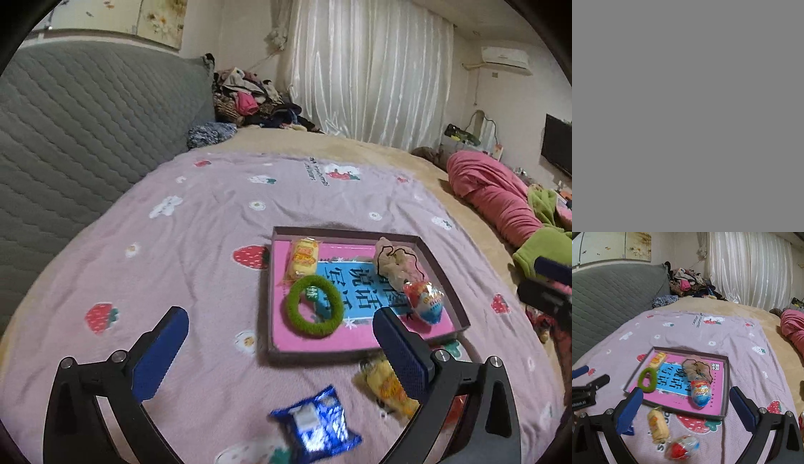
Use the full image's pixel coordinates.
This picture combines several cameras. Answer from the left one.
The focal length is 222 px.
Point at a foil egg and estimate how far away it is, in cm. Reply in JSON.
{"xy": [425, 300], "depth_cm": 25.5}
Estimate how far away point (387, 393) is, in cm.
17.9
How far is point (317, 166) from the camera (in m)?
0.732
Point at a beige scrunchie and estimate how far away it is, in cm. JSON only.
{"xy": [395, 264], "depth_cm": 31.3}
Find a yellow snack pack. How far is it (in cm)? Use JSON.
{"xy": [303, 259], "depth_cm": 33.0}
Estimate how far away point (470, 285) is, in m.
0.328
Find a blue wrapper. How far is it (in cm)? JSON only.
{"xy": [316, 425], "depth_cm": 15.1}
